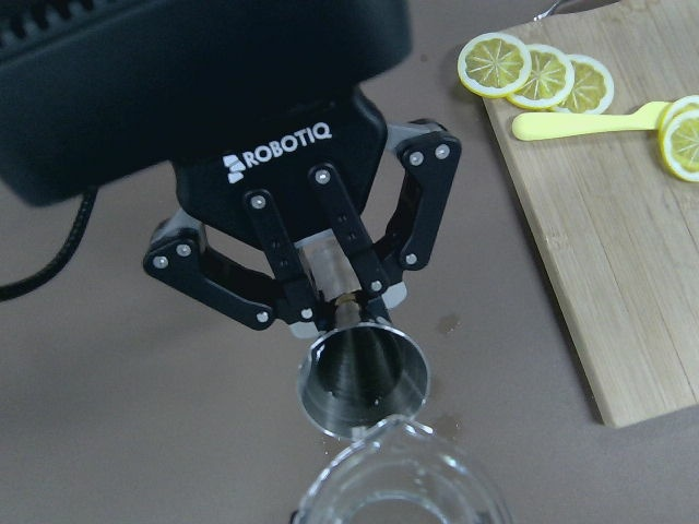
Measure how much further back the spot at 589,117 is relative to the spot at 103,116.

293 millimetres

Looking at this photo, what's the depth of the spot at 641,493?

372 millimetres

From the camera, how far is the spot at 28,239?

427 millimetres

